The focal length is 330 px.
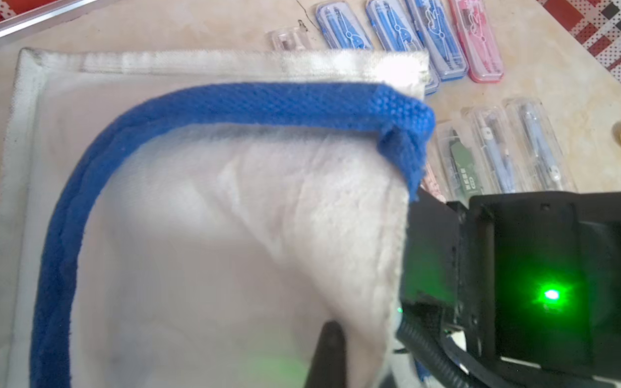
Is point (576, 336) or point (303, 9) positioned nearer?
point (576, 336)

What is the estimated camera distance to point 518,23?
0.486m

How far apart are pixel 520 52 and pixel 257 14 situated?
0.404 m

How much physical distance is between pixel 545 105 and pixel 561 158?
8.5 centimetres

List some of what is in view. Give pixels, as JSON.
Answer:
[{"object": "canvas bag", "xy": [196, 228]}]

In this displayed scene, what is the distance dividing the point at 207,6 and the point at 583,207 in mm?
477

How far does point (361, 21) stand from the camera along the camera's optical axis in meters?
0.462

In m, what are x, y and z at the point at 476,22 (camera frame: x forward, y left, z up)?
(0.460, -0.255, 0.245)

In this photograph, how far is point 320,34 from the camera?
44.8cm

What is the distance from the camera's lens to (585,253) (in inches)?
4.85

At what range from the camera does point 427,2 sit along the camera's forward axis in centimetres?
46.3

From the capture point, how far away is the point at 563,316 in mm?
124

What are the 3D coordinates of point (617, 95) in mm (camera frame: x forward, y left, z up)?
(463, -485, 144)

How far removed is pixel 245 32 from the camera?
1.443 ft

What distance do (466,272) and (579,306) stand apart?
0.040 metres

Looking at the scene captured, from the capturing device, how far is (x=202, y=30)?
1.432ft
